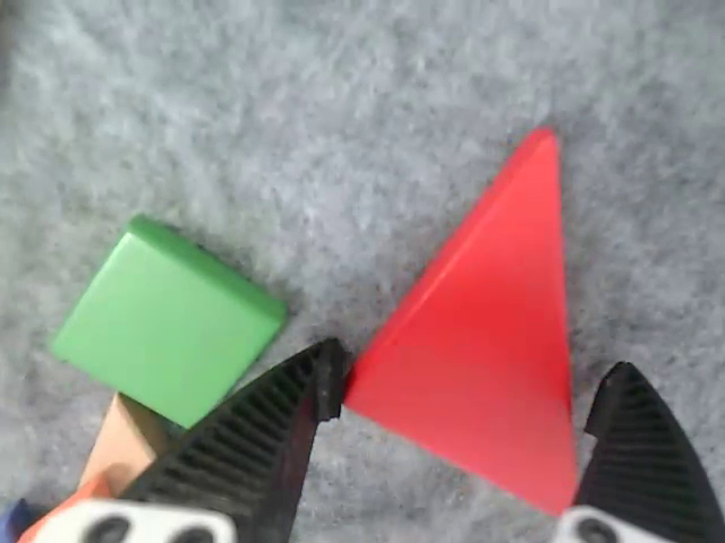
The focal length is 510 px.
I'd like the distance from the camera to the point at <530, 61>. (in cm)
9.1 centimetres, roughly.
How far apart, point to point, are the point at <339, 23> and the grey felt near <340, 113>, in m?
0.015 metres or so.
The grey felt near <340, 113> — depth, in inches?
I'd estimate 3.7 inches.
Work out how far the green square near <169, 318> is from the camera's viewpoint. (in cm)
About 10.4 centimetres from the camera.
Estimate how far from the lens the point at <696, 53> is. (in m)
About 0.090 metres from the camera.
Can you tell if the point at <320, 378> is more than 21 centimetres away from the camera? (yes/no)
no
